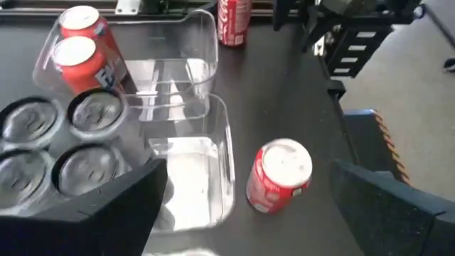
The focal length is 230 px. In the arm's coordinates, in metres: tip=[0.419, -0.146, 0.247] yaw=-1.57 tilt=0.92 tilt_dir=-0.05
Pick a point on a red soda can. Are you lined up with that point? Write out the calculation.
Red soda can: pixel (81, 20)
Spot straight below the gripper: (226, 240)
Gap right in the image ≈ -0.225 m
Gap up in the image ≈ 0.278 m
Image right, in the arm's axes = (cos(yaw), sin(yaw)) = (cos(-1.57), sin(-1.57)) = (0.001, -1.000)
Image up, in the arm's axes = (-sin(yaw), cos(yaw)) = (1.000, 0.001)
Move = gap right · image right + gap up · image up = -0.225 · (0.001, -1.000) + 0.278 · (1.000, 0.001) = (0.278, 0.225) m
New position = tip + move = (0.419, -0.146) + (0.278, 0.225) = (0.697, 0.079) m
Distance to move = √(0.278² + 0.225²) = 0.358 m
Lined up (within 0.02 m)? 0.358 ≥ 0.02, so no
